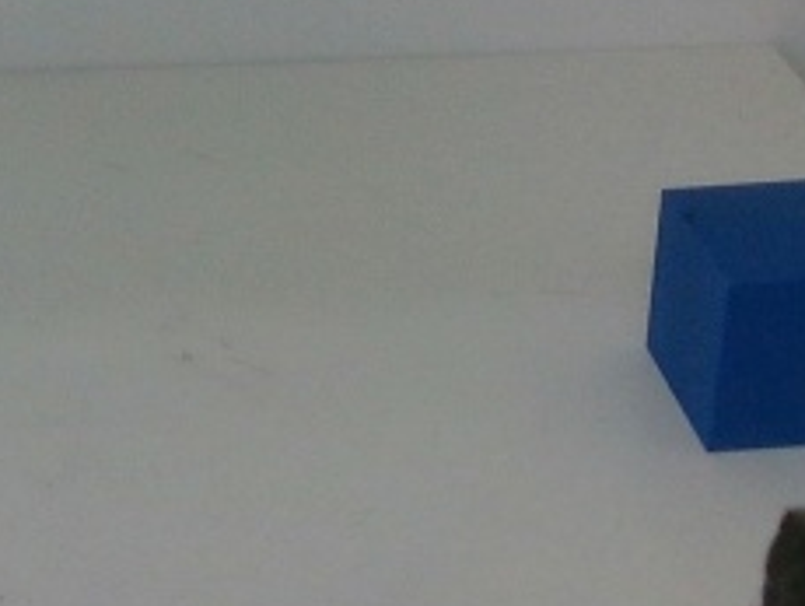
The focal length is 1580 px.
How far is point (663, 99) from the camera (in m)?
0.596
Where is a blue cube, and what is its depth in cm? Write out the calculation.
Pixel: (789, 310)
Edges: (789, 183), (789, 446)
Apparent size = 446 − 183 = 263 px
Real size ≈ 6.8 cm
Distance = focal length × real size / apparent size = 1580 × 6.8 / 263 = 40.9 cm
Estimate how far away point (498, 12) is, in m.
0.643
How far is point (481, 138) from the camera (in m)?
0.574
